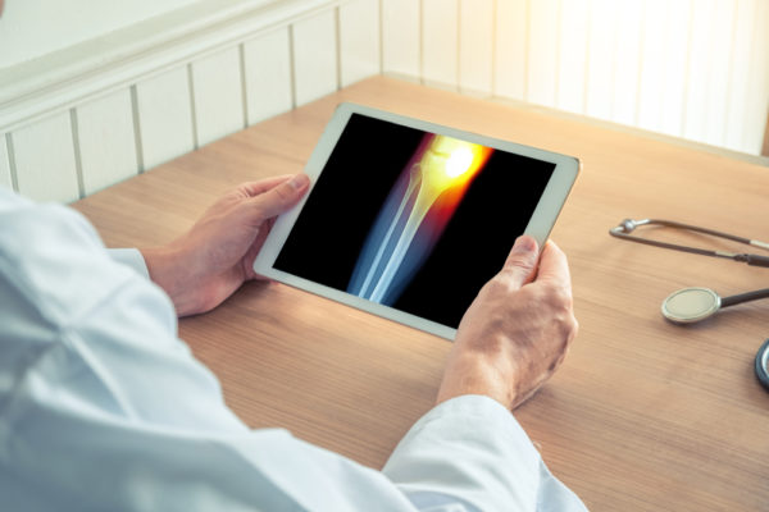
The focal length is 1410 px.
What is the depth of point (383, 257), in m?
1.058
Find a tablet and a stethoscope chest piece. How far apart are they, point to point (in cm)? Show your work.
Tablet: at (413, 216), depth ≈ 106.6 cm
Stethoscope chest piece: at (691, 305), depth ≈ 108.6 cm
Difference across the image ≈ 22.5 cm
Depth difference = 108.6 − 106.6 = 2.0 cm
Straight-line distance = √(difference across the image² + depth difference²) = √(22.5² + 2.0²) = 22.6 cm
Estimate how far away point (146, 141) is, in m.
1.300
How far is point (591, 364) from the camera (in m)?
1.038
